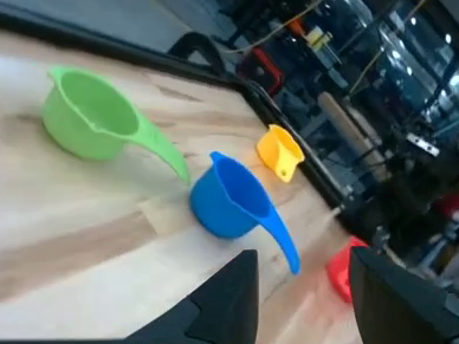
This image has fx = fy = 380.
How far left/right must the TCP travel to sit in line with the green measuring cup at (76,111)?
Left by 5.7 inches
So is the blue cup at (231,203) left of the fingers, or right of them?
Left
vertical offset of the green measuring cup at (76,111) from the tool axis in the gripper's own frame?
Up by 0.8 inches
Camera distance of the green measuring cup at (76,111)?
About 10.6 inches
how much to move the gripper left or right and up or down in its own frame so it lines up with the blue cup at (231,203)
Left by 1.7 inches and down by 2.8 inches
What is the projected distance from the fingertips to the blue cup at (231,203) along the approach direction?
About 9.2 inches
